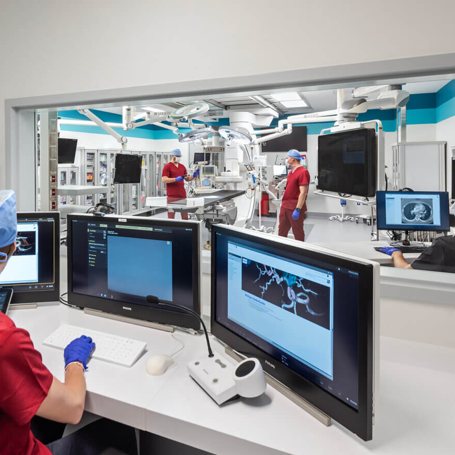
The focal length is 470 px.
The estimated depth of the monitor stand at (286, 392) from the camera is 1.32 meters.
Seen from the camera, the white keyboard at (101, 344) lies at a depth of 1.60 meters.
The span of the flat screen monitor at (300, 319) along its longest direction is 0.63 meters.
